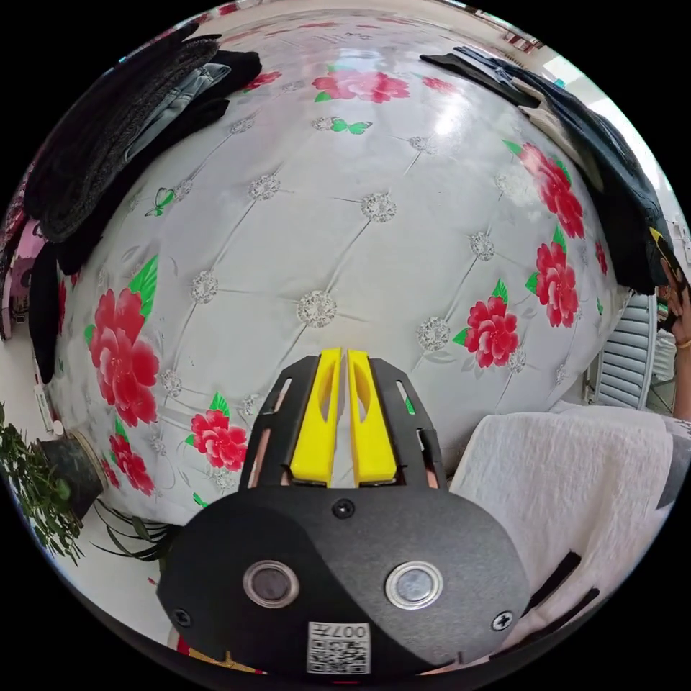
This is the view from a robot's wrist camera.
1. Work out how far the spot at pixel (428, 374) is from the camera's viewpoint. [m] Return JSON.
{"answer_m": 0.189}
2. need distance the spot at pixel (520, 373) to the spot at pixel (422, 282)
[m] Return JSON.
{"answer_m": 0.174}
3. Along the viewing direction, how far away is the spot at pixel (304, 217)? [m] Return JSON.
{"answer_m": 0.161}
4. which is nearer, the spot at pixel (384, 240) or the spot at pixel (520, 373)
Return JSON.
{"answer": "spot at pixel (384, 240)"}
